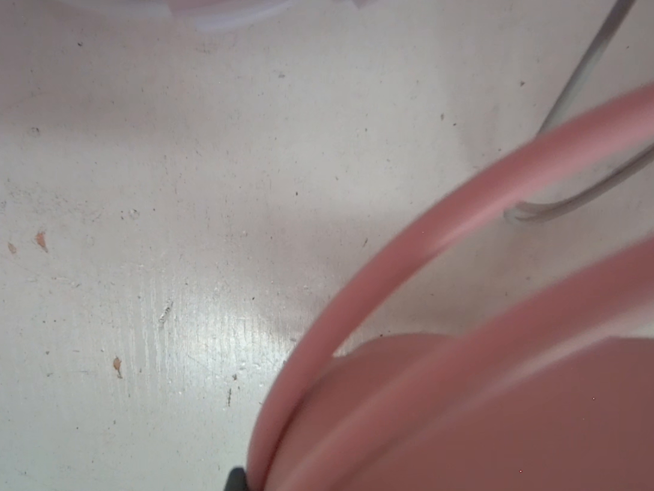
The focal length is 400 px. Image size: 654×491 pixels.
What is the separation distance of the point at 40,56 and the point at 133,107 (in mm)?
35

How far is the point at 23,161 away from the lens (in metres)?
0.14

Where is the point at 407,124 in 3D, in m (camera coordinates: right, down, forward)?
(0.032, -0.047, 0.182)

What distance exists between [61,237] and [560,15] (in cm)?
22.2

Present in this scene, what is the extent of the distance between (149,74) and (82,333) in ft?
0.36

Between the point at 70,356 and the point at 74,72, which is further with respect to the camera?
the point at 70,356

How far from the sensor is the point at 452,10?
174 mm

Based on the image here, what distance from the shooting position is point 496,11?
0.18 m

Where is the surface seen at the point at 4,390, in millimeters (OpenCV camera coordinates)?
(-150, 64, 162)

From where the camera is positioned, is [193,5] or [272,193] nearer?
[193,5]

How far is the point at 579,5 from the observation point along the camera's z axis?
189mm

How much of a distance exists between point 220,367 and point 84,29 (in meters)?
0.14

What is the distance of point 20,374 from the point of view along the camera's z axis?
16.3 cm

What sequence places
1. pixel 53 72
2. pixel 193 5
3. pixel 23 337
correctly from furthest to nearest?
pixel 23 337
pixel 53 72
pixel 193 5

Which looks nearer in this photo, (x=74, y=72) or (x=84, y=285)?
(x=74, y=72)

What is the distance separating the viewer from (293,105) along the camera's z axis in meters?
0.17

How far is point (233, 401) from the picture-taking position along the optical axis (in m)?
0.20

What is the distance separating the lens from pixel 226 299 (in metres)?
0.18

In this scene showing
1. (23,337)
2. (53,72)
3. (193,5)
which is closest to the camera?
(193,5)

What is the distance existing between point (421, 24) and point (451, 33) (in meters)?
0.01

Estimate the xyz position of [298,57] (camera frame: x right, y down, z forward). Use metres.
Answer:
(-0.013, -0.068, 0.161)

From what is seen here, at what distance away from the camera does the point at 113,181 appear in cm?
15.3

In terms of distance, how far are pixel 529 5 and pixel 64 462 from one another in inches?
11.27
